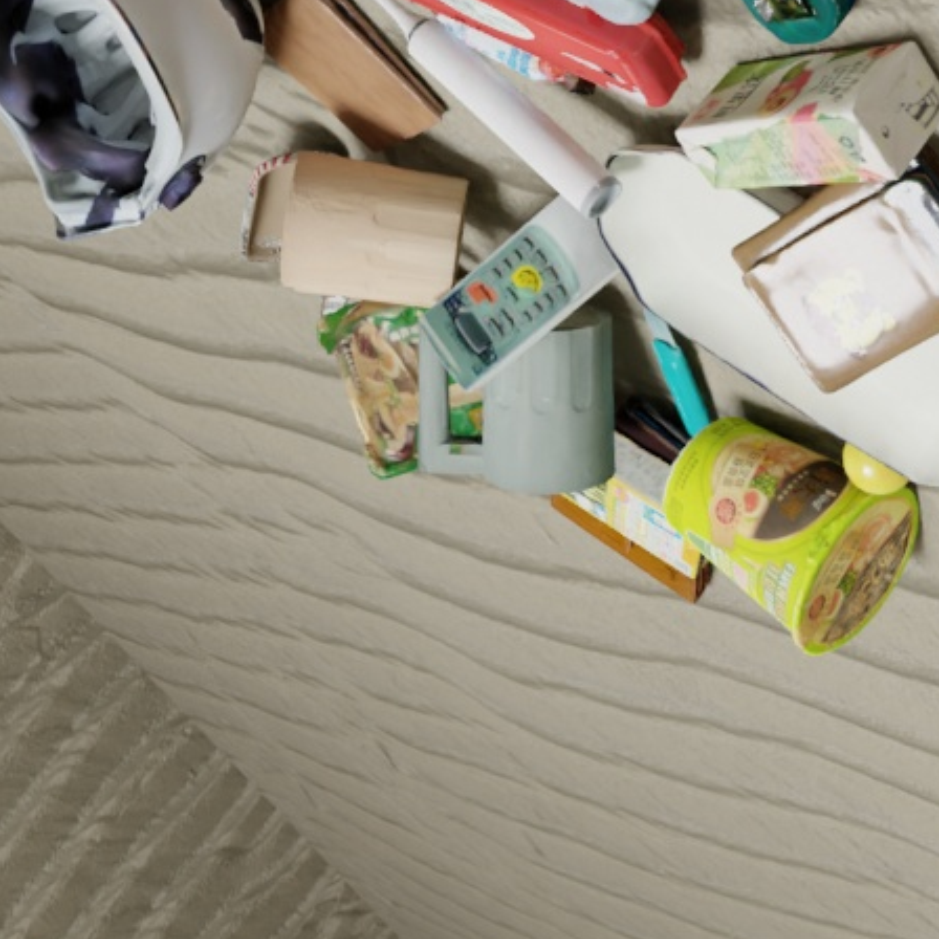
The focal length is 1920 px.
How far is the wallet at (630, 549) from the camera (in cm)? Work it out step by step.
Opposite edges: (549, 503), (709, 580)
Physical span parallel to the image plane ≈ 12.6 cm
Apparent span = √((709 - 549)² + (580 - 503)²) = 178 px
Distance = focal length · physical span / apparent span = 1920 · 12.6 / 178 = 135.9 cm
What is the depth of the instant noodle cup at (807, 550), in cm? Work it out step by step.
Opposite edges: (664, 489), (895, 586)
Physical span parallel to the image plane ≈ 14.8 cm
Apparent span = √((895 - 664)² + (586 - 489)²) = 251 px
Distance = focal length · physical span / apparent span = 1920 · 14.8 / 251 = 113.2 cm
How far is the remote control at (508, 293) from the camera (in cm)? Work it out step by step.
Opposite edges: (438, 358), (597, 225)
Physical span parallel to the image plane ≈ 12.1 cm
Apparent span = √((597 - 438)² + (358 - 225)²) = 207 px
Distance = focal length · physical span / apparent span = 1920 · 12.1 / 207 = 112.2 cm
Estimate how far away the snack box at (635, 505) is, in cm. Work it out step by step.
Opposite edges: (567, 493), (696, 577)
Physical span parallel to the image plane ≈ 10.1 cm
Apparent span = √((696 - 567)² + (577 - 493)²) = 154 px
Distance = focal length · physical span / apparent span = 1920 · 10.1 / 154 = 125.9 cm
